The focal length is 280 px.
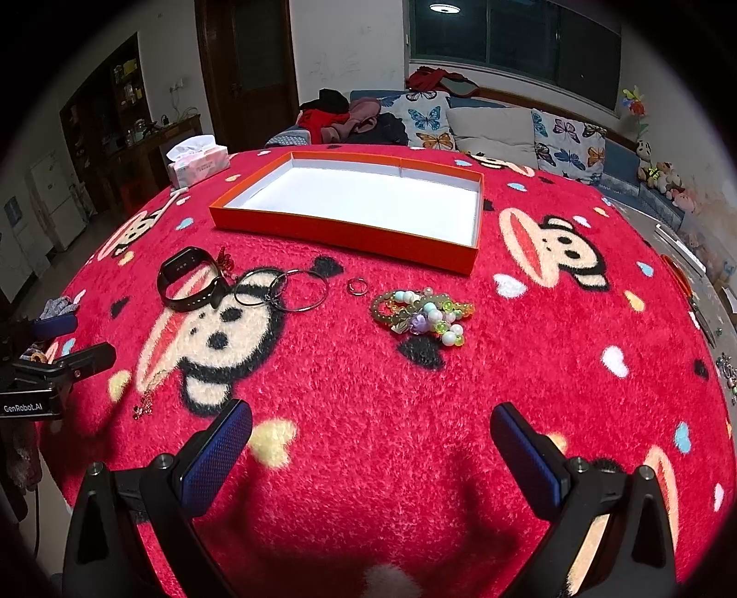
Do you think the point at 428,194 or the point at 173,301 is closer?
the point at 173,301

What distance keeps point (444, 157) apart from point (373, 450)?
0.493 meters

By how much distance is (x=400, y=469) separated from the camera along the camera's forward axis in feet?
0.438

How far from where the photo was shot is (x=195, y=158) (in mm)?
413

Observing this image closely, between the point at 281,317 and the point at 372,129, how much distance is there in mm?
1547

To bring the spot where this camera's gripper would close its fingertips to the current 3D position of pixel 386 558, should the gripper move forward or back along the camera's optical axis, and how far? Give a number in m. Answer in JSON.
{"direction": "back", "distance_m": 0.028}

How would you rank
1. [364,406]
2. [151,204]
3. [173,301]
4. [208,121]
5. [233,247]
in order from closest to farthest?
[364,406]
[173,301]
[233,247]
[151,204]
[208,121]

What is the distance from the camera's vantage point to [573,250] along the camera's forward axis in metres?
0.259

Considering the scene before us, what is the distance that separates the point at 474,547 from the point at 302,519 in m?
0.089

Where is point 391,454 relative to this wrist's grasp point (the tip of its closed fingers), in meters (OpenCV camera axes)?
(0.010, 0.037, 0.010)

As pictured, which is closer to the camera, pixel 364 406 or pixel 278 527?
pixel 278 527

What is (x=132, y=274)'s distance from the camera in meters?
0.263

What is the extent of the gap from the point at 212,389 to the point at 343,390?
0.091 m

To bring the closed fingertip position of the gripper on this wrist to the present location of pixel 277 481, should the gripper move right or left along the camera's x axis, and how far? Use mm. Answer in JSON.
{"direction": "left", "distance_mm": 51}

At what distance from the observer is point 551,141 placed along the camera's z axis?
126.1 centimetres

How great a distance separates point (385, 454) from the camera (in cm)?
14.0

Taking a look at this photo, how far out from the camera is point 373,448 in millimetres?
142

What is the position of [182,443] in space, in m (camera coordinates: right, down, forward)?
(-0.120, 0.081, 0.138)

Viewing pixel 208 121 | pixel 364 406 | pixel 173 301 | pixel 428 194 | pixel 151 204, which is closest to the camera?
pixel 364 406

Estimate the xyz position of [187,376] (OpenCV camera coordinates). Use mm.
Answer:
(-132, 42, 171)

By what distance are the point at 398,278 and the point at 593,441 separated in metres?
0.198

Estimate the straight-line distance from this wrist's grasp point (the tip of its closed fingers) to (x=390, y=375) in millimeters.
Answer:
44

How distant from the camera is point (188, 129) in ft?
5.413

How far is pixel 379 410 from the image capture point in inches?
6.18

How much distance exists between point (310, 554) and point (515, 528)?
10.7 cm

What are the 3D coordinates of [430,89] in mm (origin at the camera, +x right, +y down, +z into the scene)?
(402, -1506, 1383)

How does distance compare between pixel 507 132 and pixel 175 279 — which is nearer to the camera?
pixel 175 279
